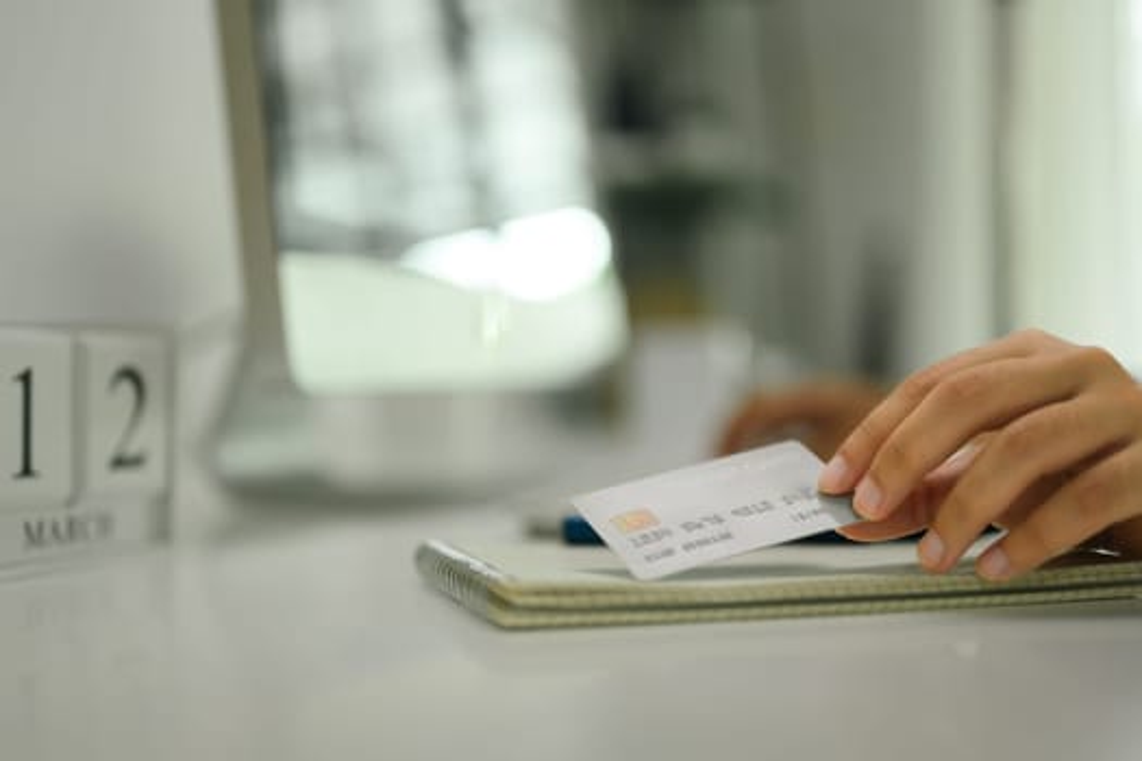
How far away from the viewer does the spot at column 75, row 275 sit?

77.5cm

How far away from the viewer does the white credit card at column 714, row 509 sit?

59.7cm

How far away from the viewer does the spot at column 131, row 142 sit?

83.3cm

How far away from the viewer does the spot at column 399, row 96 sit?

97.9cm

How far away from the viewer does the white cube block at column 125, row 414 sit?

75.6cm

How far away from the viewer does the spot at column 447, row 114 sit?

104.5cm

